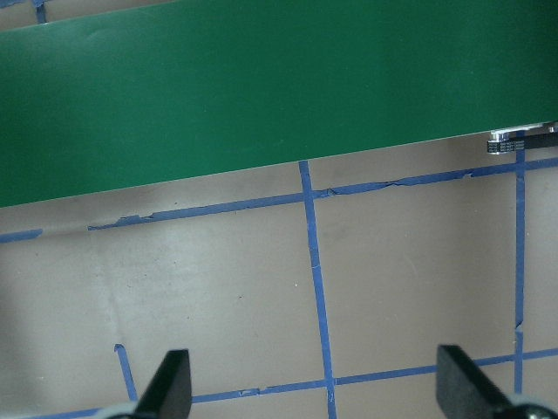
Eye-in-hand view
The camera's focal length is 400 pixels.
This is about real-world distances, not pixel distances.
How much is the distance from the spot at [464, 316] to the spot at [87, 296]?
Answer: ~44.9 cm
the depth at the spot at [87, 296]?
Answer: ~47.1 cm
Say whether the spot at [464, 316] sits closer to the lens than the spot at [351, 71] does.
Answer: Nope
